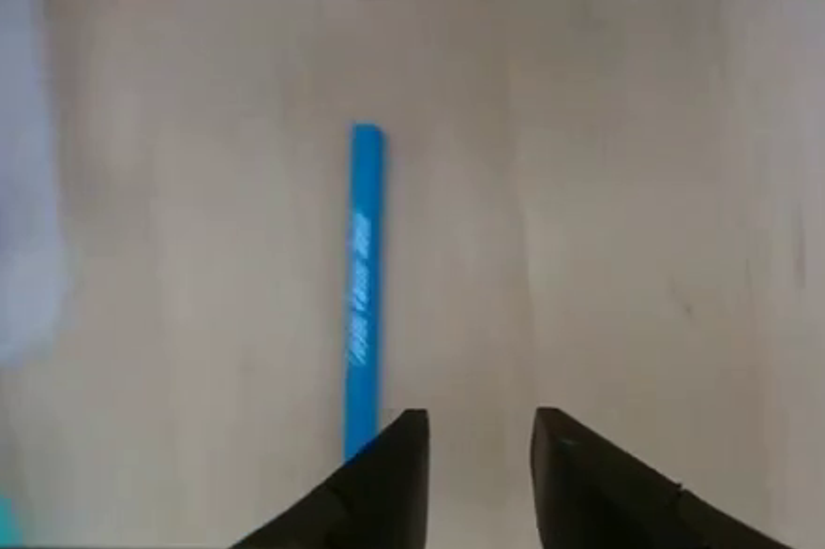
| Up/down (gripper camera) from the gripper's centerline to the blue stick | up |
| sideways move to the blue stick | left: 2 cm |
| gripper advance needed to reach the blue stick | 5 cm |
